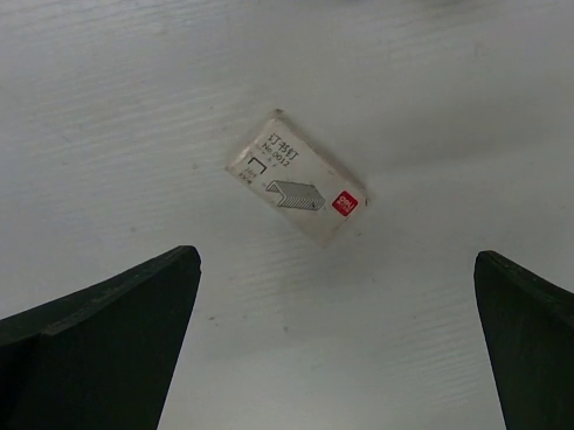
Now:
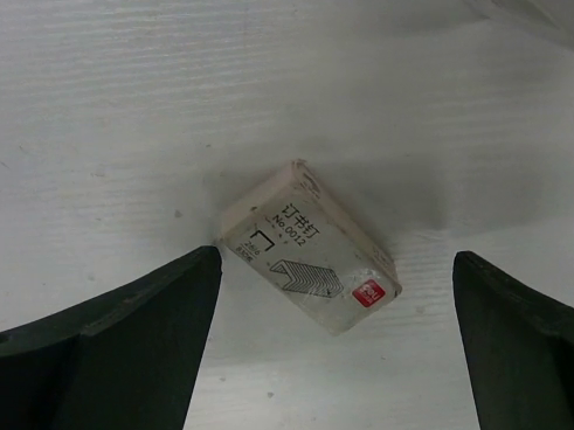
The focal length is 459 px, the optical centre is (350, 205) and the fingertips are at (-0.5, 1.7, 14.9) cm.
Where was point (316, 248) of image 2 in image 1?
[298, 168]
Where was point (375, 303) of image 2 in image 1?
[351, 211]
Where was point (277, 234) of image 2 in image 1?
[267, 158]
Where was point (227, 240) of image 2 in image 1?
[231, 168]
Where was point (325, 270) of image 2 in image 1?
[308, 186]
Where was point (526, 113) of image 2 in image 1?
[438, 54]
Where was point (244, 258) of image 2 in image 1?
[245, 183]
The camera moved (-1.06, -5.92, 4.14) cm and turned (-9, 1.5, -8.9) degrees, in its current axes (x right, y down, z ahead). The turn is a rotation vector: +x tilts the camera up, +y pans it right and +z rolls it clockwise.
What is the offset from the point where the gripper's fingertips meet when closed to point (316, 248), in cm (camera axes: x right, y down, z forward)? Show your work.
Same point in image 1: (298, 168)
Lens distortion: small
Corrected for the turn = (298, 168) rotated by (9, -1.5, 8.9) degrees = (297, 85)
Parallax in y = 85 - 248 = -163 px
Pixels from centre = 85 - 205 = -120 px
Depth = (focal length * move down - pixels from centre * move ahead) / parallax = (459 * (-5.92) - (-120) * 4.14) / (-163) = (-2717.28 - (-496.8)) / (-163) = -2220.48 / (-163) = 13.6 cm
Right of the camera = (x - centre x) * depth / focal length = (316 - 350) * 13.6 / 459 = -1.0 cm
Down from the camera = (y - centre y) * depth / focal length = (248 - 205) * 13.6 / 459 = 1.3 cm
Offset = (right, down, depth) - fingertips = (-1.0, 1.3, 13.6) - (-0.5, 1.7, 14.9) = (-0.5, -0.4, -1.3) cm
Between the fingers? maybe
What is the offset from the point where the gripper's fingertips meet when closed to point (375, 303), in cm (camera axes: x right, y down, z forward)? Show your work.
Same point in image 1: (351, 211)
Lens distortion: small
Corrected for the turn = (351, 211) rotated by (9, -1.5, 8.9) degrees = (344, 138)
Parallax in y = 138 - 303 = -165 px
Pixels from centre = 138 - 205 = -67 px
Depth = (focal length * move down - pixels from centre * move ahead) / parallax = (459 * (-5.92) - (-67) * 4.14) / (-165) = (-2717.28 - (-277.38)) / (-165) = -2439.9 / (-165) = 14.8 cm
Right of the camera = (x - centre x) * depth / focal length = (375 - 350) * 14.8 / 459 = 0.8 cm
Down from the camera = (y - centre y) * depth / focal length = (303 - 205) * 14.8 / 459 = 3.2 cm
Offset = (right, down, depth) - fingertips = (0.8, 3.2, 14.8) - (-0.5, 1.7, 14.9) = (1.3, 1.5, -0.1) cm
Between the fingers? yes
